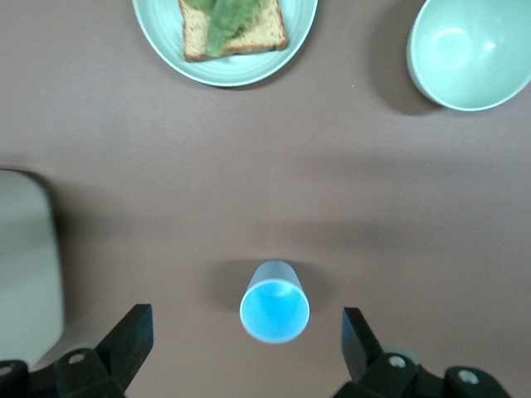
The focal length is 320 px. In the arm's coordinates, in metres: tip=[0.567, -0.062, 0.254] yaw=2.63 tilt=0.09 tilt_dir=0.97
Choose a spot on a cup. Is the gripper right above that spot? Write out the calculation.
Cup: pixel (274, 307)
Going straight down, the gripper lands at: (261, 215)
Error right in the image ≈ 0.015 m
Error up in the image ≈ -0.118 m
Image right, in the arm's axes = (cos(yaw), sin(yaw)) = (cos(2.63), sin(2.63)) = (-0.872, 0.490)
Image up, in the arm's axes = (-sin(yaw), cos(yaw)) = (-0.490, -0.872)
Move = error right × image right + error up × image up = 0.015 × (-0.872, 0.490) + (-0.118) × (-0.490, -0.872) = (0.045, 0.110) m
Goal = tip + move = (0.567, -0.062) + (0.045, 0.110) = (0.612, 0.048) m
Distance to move = √(0.045² + 0.110²) = 0.119 m
Lined up (within 0.02 m)? 0.119 ≥ 0.02, so no
